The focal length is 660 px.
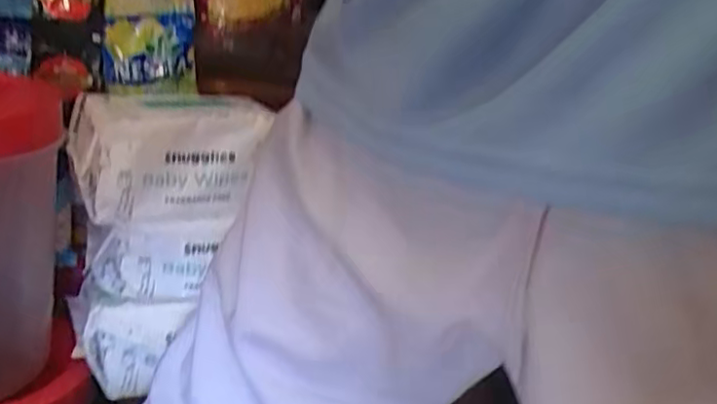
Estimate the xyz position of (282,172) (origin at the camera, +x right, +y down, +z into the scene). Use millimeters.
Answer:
(-47, -18, 403)

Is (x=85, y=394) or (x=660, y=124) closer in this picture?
(x=660, y=124)

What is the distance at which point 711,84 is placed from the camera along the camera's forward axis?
22.4 cm

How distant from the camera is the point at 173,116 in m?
0.54

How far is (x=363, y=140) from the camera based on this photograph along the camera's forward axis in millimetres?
334

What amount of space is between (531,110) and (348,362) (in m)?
0.20

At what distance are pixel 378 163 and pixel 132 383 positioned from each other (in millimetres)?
360

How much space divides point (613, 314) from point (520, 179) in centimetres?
7.2

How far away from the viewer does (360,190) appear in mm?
349

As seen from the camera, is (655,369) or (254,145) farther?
(254,145)

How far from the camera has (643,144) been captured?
9.38 inches

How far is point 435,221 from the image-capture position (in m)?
0.31

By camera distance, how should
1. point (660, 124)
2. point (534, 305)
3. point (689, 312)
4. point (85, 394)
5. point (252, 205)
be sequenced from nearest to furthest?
point (660, 124) → point (689, 312) → point (534, 305) → point (252, 205) → point (85, 394)

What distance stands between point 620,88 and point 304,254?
21.2 centimetres

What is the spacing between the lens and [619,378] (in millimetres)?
294

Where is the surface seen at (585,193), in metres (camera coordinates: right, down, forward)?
(0.089, -0.003, 0.254)

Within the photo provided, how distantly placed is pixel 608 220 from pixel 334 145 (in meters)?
0.16

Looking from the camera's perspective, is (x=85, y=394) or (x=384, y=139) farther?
(x=85, y=394)

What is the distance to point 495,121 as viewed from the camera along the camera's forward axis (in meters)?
0.27

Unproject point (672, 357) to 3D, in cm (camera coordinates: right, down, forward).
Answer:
(13.4, 6.6, 27.7)

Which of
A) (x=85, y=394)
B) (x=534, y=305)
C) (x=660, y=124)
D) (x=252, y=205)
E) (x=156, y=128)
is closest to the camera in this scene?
(x=660, y=124)

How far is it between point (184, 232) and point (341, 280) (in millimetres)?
229

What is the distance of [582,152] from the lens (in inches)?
9.92
